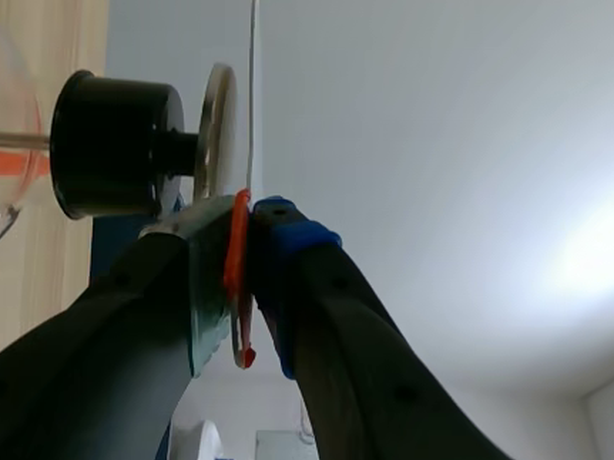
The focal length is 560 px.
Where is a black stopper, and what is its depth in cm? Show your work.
Position in the image: (123, 150)
Edge pixels: (50, 145), (195, 145)
Size in the image = 195 - 50 = 145 px
Real size ≈ 3.5 cm
Depth = focal length × real size / size in the image = 560 × 3.5 / 145 = 13.5 cm
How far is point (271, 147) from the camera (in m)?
1.40
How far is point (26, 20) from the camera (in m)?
0.36
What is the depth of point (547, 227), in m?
1.65
